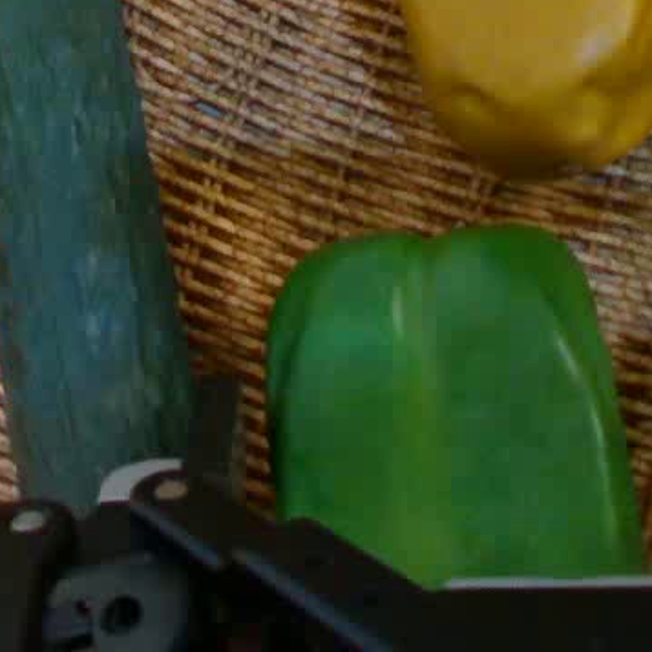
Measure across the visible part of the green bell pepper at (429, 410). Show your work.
Actual span ≈ 6.1 cm
Opposite edges: (271, 423), (617, 396)
Span in the image = √((617 - 271)² + (423 - 396)²) = 347 px
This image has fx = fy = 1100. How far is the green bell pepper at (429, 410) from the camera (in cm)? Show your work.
Depth = focal length · actual span / span in the image = 1100 · 6.1 / 347 = 19.3 cm
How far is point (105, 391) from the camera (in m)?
0.220
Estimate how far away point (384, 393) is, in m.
0.195
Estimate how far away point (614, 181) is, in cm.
24.6
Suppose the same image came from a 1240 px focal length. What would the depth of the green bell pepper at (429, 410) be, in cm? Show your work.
Depth = focal length · actual span / span in the image = 1240 · 6.1 / 347 = 21.8 cm
